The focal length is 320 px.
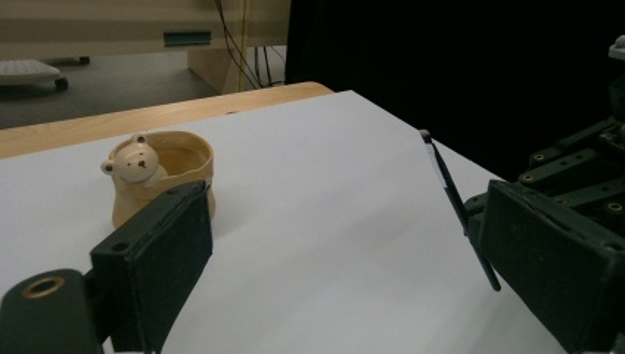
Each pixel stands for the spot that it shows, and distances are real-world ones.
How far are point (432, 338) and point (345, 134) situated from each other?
12.51 inches

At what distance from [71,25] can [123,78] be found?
68.8 cm

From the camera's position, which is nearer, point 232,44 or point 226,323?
point 226,323

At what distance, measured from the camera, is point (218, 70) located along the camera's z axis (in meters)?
1.818

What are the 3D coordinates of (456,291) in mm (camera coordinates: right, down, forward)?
(136, 109, 303)

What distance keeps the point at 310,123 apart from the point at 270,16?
1377 millimetres

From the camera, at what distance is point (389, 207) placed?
1.263 ft

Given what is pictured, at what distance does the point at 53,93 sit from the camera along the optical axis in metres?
1.538

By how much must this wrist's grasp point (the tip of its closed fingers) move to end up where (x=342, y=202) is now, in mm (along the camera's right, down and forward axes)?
(25, 22, 261)

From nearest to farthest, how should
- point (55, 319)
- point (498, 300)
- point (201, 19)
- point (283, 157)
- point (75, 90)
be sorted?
1. point (55, 319)
2. point (498, 300)
3. point (283, 157)
4. point (201, 19)
5. point (75, 90)

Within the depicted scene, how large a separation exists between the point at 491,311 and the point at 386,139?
0.297 metres

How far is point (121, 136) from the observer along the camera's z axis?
389 mm

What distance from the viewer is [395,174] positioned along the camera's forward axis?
44.4 centimetres

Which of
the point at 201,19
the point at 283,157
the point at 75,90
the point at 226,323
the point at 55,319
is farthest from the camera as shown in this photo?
the point at 75,90

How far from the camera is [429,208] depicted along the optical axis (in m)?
0.396

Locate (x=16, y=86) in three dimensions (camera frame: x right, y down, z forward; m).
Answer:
(-1.415, -0.435, 1.519)

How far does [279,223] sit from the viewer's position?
0.328 meters

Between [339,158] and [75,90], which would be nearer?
[339,158]

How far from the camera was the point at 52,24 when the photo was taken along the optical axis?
1102 millimetres

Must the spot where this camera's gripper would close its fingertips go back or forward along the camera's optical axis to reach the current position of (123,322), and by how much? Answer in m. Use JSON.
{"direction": "back", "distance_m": 0.052}

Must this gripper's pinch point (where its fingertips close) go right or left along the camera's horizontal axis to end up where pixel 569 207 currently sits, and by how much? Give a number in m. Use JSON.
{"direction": "right", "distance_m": 0.132}

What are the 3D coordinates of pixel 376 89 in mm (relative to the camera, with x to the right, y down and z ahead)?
(284, -394, 1433)

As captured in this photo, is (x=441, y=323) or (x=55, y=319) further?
(x=441, y=323)

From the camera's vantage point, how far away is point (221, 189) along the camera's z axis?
0.353m

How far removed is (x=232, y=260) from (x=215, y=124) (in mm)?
235

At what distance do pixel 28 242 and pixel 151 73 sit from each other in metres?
1.943

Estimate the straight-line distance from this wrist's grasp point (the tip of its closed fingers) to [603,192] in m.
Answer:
0.164
